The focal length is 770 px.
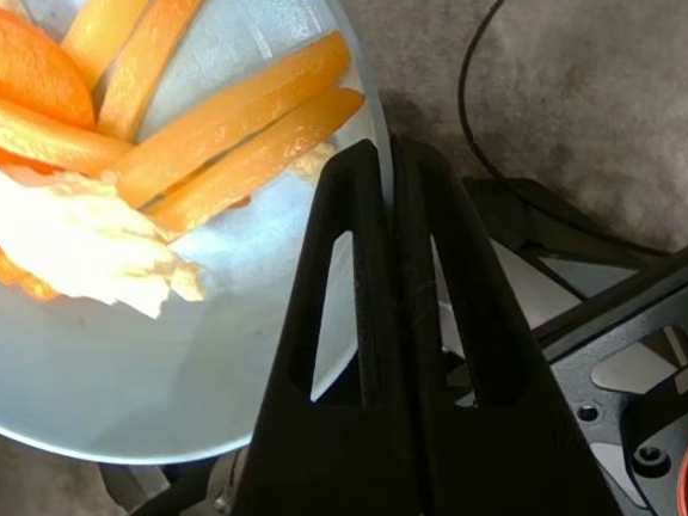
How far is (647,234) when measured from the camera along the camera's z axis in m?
0.778

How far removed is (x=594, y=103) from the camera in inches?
28.08

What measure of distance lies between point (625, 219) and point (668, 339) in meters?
0.548

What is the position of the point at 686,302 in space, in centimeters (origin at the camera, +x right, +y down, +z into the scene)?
(10.6, 1.4, 24.2)

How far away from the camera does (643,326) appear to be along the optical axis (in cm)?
24.8

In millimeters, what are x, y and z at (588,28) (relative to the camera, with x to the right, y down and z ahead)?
(219, -207, 680)

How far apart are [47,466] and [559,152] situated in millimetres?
790

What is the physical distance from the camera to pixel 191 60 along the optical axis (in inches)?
6.09

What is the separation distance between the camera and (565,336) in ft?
0.841

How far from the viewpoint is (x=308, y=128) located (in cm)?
13.9

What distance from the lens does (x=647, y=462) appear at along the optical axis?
24.6cm

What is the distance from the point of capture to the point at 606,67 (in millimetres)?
695

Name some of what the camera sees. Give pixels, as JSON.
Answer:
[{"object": "scraps", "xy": [93, 108]}]
